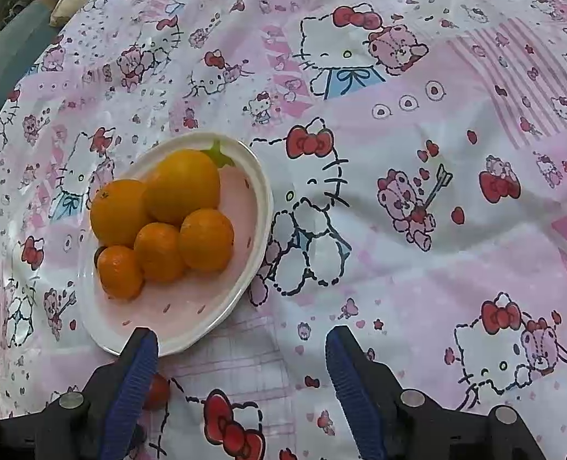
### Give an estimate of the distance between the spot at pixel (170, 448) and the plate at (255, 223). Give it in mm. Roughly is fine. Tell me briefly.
I get 171 millimeters.

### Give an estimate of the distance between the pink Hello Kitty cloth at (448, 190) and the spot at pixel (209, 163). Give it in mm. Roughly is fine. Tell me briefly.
I get 170 millimeters.

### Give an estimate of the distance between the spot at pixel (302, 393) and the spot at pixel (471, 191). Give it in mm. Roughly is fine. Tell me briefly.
I get 157 millimeters.

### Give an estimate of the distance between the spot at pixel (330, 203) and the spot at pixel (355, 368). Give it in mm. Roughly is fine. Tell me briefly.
I get 139 millimeters.

